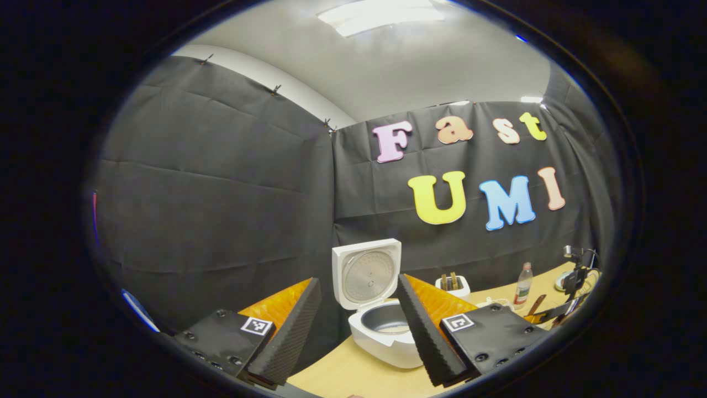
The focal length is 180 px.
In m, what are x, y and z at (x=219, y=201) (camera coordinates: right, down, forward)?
(-0.555, 0.005, 0.564)

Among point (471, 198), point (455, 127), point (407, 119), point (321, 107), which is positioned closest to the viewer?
point (471, 198)

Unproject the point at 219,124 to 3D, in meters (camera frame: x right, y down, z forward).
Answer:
(-0.624, -0.400, 0.558)

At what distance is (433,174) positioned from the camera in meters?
1.001

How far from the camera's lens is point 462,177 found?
2.951 ft

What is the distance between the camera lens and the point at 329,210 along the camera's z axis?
1242 mm

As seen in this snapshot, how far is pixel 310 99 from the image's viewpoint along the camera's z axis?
2136 mm

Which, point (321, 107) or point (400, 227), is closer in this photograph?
point (400, 227)

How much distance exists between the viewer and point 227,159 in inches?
24.29

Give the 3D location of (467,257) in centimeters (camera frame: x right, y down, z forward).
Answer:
(63.8, 36.8, 81.0)

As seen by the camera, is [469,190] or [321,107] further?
[321,107]

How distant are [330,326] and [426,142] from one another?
5.089 ft

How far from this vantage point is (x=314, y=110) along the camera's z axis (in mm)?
2180

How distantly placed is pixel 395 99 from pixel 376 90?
38.2 centimetres

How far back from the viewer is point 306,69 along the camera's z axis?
5.854ft

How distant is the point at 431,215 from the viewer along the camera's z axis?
944 mm

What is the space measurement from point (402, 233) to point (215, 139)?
3.727 ft

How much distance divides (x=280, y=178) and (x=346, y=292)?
0.740 metres

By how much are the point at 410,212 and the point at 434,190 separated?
0.209 meters

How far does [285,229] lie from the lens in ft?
2.893

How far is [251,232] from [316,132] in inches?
40.22

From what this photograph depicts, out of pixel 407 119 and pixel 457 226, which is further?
pixel 407 119

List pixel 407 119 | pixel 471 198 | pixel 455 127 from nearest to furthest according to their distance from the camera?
pixel 471 198 → pixel 455 127 → pixel 407 119
